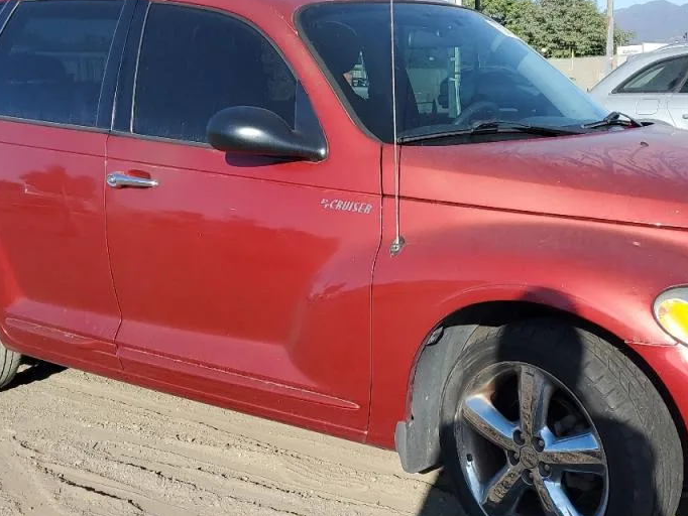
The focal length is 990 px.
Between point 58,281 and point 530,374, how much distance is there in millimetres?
2212

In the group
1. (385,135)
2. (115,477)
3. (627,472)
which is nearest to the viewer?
(627,472)

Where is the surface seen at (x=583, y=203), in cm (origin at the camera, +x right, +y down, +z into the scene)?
(71, -16, 290)

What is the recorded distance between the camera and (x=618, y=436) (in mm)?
2667

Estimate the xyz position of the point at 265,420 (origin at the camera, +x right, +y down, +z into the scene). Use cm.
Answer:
(-35, 73, 446)

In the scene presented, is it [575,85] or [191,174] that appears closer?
[191,174]

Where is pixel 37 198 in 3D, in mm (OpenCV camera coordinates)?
(-1241, -240, 4221)

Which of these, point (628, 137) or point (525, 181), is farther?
point (628, 137)

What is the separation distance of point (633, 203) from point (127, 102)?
208cm

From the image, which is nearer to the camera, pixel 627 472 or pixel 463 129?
pixel 627 472

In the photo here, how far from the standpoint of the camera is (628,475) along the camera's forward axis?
8.76 ft

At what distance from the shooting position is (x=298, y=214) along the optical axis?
3396 millimetres

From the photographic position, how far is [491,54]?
160 inches

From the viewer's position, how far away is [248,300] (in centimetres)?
356

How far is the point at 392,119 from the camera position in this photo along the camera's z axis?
340 centimetres

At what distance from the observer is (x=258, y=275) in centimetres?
351

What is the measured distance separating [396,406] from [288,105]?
1.14m

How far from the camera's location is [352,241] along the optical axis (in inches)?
129

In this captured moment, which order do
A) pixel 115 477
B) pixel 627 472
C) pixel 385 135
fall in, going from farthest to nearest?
pixel 115 477 > pixel 385 135 > pixel 627 472

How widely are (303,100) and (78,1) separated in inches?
55.4

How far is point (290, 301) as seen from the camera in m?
3.43

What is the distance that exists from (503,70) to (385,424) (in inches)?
62.9

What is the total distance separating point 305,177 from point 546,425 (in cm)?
117
